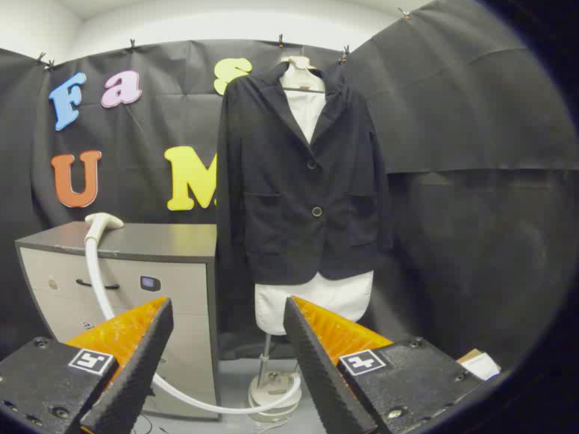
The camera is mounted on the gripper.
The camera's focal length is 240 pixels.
Who's farther from the camera here, the dark jacket at (303, 180) or the surface at (178, 49)?
The surface at (178, 49).
Quick check: how far is the grey cabinet at (168, 241) from the dark jacket at (303, 180)?
353 mm.
From where the camera sits, does the surface at (190, 179) lie nearer than the surface at (224, 162)?
No.
distance camera the grey cabinet at (168, 241)
504 mm.
